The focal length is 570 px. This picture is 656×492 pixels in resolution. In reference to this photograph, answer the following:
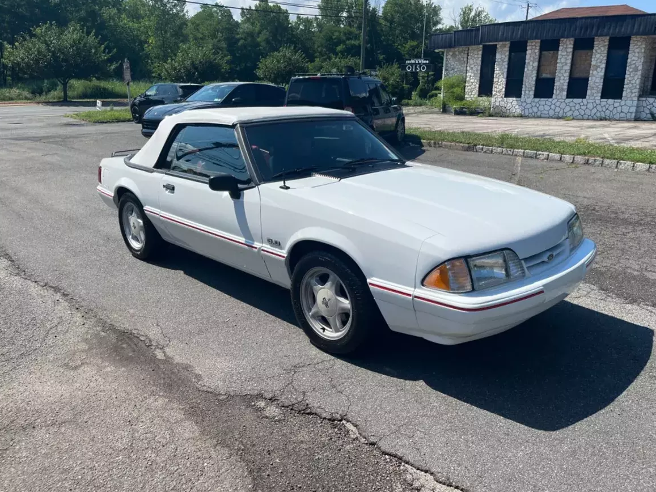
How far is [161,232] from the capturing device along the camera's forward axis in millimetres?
5311

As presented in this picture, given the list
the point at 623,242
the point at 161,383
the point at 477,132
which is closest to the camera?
the point at 161,383

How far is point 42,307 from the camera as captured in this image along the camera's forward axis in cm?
465

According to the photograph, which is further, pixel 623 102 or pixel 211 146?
pixel 623 102

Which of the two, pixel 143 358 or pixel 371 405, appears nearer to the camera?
pixel 371 405

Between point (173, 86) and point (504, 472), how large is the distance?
70.5 feet

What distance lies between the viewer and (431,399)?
3.29 m

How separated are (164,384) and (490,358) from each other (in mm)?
2108

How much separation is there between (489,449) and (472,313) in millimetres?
690

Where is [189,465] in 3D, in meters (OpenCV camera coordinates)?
(-0.68, 1.07, 2.75)

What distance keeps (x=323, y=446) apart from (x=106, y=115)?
2306cm

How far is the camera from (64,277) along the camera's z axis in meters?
5.35

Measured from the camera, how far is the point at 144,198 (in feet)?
17.3

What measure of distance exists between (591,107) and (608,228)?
1888 centimetres

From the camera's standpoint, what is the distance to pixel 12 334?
13.7 feet

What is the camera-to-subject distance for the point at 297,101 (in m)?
12.5

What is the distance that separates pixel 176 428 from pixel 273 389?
624 mm

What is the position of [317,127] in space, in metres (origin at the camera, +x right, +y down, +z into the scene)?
(-0.08, -0.98, 4.68)

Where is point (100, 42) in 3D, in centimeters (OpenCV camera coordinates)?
(-2541, -2266, 6298)

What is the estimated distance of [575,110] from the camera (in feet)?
77.7

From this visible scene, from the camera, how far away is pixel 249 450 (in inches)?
113

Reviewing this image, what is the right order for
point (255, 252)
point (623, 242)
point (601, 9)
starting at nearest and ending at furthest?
point (255, 252), point (623, 242), point (601, 9)
